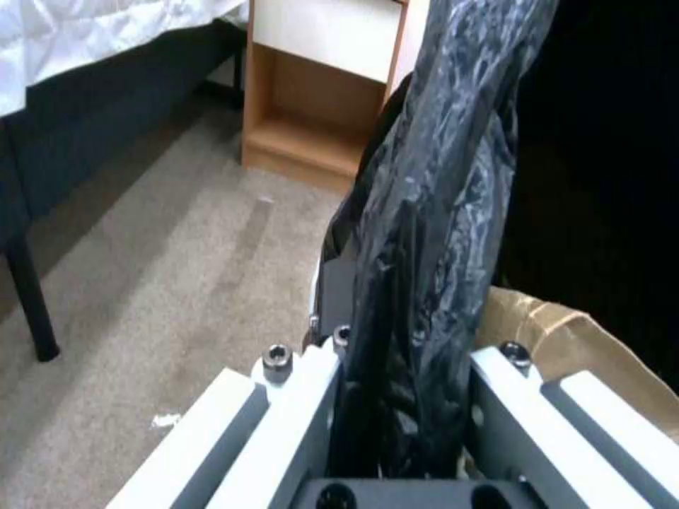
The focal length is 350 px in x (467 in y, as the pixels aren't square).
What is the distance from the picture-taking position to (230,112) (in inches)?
50.40

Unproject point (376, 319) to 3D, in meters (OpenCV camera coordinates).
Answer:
(0.009, 0.011, 0.081)

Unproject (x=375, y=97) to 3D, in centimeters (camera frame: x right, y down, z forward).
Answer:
(12.9, -40.9, 120.3)

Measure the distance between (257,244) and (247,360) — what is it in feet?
0.864

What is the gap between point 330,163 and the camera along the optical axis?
3.336 ft

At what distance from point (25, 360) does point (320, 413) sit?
0.626 m

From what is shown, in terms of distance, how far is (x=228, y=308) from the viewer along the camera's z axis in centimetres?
65.3

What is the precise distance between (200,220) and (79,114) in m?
0.375

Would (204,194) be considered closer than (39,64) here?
No

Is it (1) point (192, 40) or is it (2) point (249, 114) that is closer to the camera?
(1) point (192, 40)

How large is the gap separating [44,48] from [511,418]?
428mm

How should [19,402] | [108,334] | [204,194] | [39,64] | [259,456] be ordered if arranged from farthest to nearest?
[204,194] → [108,334] → [19,402] → [39,64] → [259,456]

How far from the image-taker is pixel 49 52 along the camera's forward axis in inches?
12.72

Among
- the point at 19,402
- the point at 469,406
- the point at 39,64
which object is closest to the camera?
the point at 469,406

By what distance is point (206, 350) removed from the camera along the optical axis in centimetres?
58.1

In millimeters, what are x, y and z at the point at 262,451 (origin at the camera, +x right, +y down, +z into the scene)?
(-15, 28, 65)

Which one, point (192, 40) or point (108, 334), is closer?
point (108, 334)

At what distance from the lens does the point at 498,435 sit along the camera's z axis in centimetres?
7.4

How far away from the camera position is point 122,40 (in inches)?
16.81

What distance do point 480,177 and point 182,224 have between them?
0.813m

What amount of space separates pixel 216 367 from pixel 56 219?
45.2 cm

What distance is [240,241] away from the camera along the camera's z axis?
793mm

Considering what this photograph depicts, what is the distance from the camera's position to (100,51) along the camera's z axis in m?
0.392
